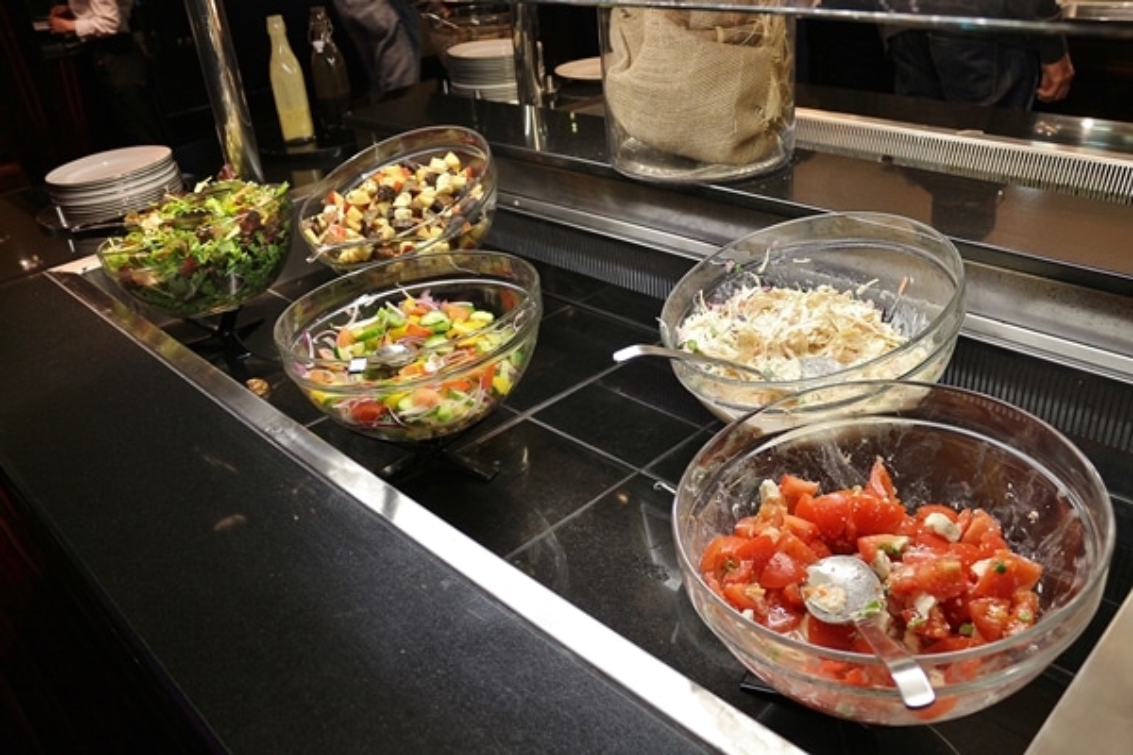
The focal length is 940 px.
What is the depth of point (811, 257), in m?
1.045
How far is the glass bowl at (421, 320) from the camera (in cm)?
106.2
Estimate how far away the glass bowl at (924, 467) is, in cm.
76.7
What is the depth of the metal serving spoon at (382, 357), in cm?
98.5
